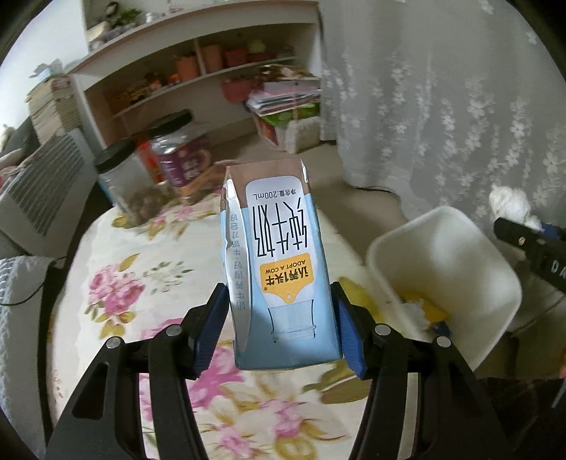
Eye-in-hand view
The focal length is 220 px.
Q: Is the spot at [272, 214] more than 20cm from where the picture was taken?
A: no
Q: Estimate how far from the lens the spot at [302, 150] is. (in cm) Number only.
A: 99.6
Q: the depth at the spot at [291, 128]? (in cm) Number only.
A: 89.2
